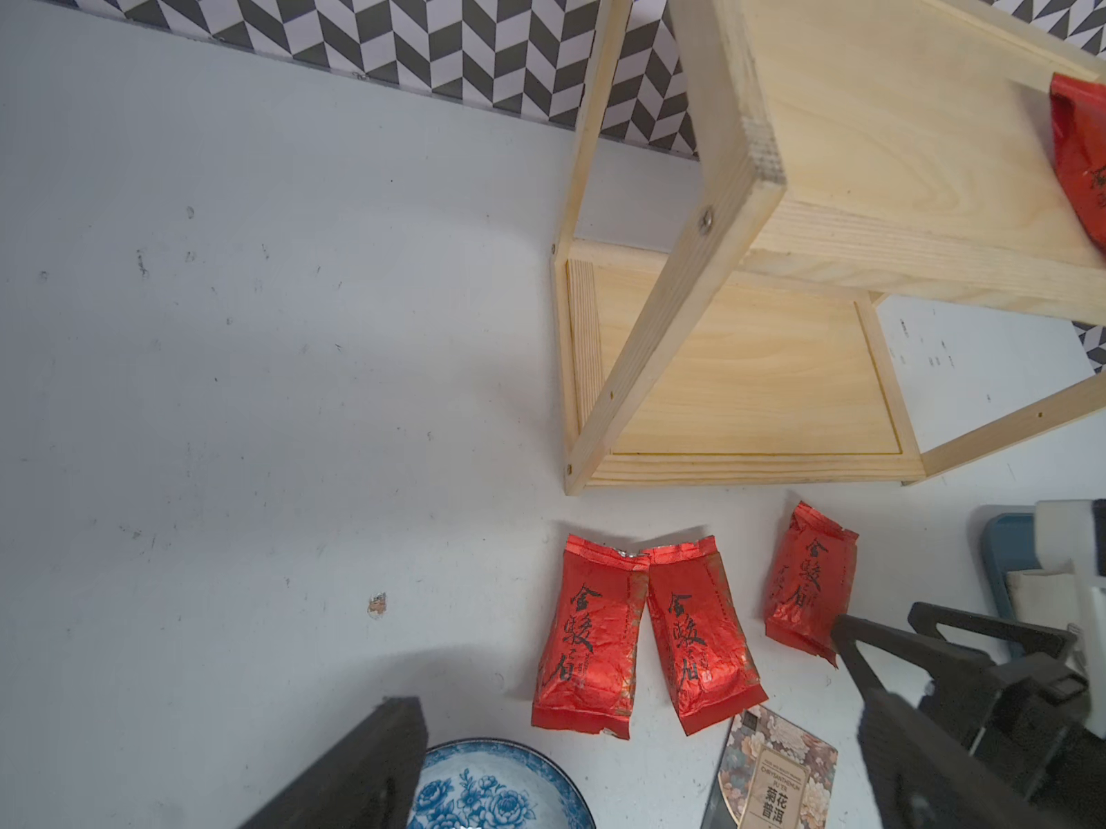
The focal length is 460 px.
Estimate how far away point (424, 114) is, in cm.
37.8
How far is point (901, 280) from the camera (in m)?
0.143
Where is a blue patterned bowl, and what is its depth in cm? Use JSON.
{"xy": [491, 784], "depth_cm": 23.2}
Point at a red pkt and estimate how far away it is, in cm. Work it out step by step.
Pixel: (712, 675)
Opposite edges: (657, 646), (737, 619)
Apparent span = √((737 - 657)² + (646 - 619)²) = 84 px
Actual span ≈ 5.2 cm
Depth = focal length · actual span / apparent span = 460 · 5.2 / 84 = 28.5 cm
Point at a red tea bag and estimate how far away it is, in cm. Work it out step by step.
Pixel: (587, 663)
Opposite edges: (551, 630), (636, 642)
Apparent span = √((636 - 551)² + (642 - 630)²) = 86 px
Actual span ≈ 4.9 cm
Depth = focal length · actual span / apparent span = 460 · 4.9 / 86 = 26.2 cm
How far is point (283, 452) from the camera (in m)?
0.266
